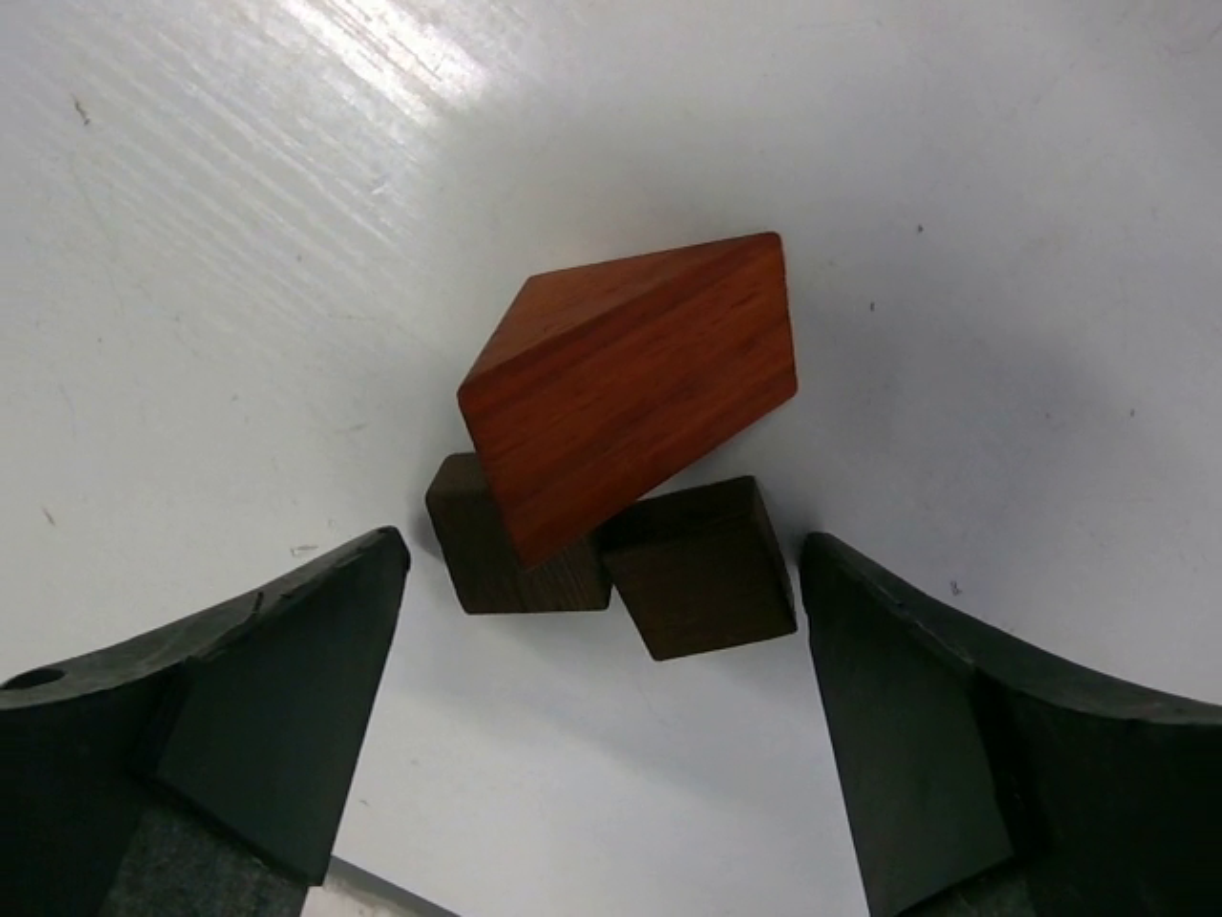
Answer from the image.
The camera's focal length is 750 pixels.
Q1. Given the reddish-brown block located at (621, 367), is the dark brown cube located at (694, 558) down or up from it in the picture?
A1. Down.

Q2. For grasp planning: is the width of the dark brown cube located at (694, 558) less than 4.5 cm? Write 1 for yes and 0 for no.
A2. 1

Q3. Does the reddish-brown block located at (621, 367) measure more than 5.9 cm in width? Write 1 for yes and 0 for no.
A3. 0

